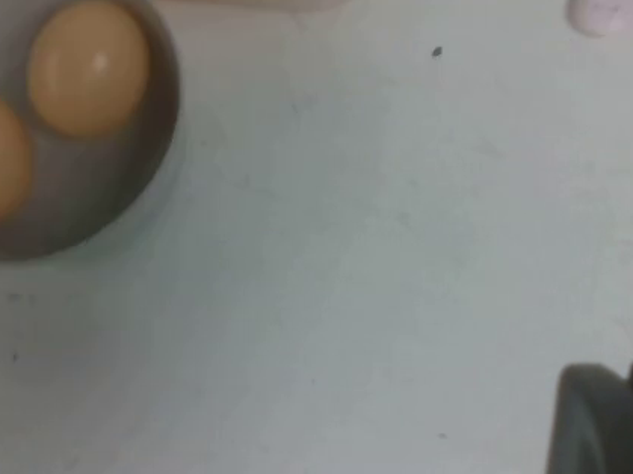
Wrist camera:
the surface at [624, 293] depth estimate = 0.33 metres.
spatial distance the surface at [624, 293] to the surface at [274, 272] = 0.13 metres.
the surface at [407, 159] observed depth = 0.35 metres.
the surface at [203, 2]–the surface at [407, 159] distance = 0.11 metres.
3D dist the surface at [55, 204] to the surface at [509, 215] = 0.18 metres.
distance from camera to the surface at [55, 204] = 0.36 metres.
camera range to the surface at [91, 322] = 0.35 metres.
